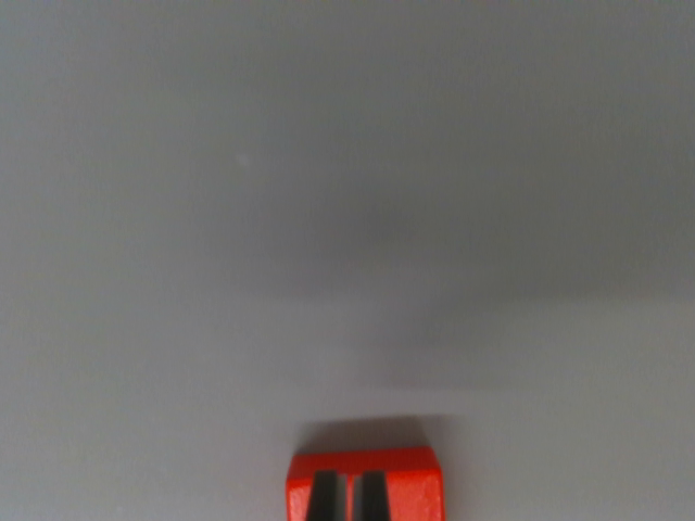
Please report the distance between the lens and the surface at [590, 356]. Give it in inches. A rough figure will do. Approximately 8 inches
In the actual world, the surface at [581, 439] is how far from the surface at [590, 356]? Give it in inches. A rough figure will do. Approximately 1 inch
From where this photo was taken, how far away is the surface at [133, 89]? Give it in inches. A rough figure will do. Approximately 8 inches
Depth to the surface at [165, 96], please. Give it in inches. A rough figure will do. Approximately 8 inches
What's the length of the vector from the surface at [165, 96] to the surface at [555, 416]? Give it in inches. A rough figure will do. Approximately 6 inches
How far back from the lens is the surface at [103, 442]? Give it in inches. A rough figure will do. Approximately 8 inches
